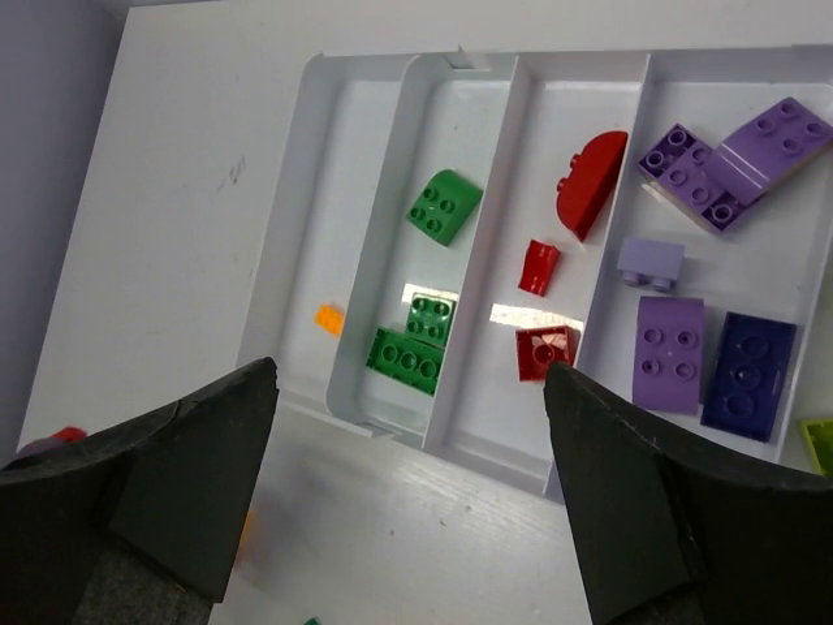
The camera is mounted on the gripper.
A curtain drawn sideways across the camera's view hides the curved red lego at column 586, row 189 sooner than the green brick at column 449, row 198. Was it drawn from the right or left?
right
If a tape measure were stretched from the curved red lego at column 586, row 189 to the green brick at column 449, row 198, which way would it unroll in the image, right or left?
left
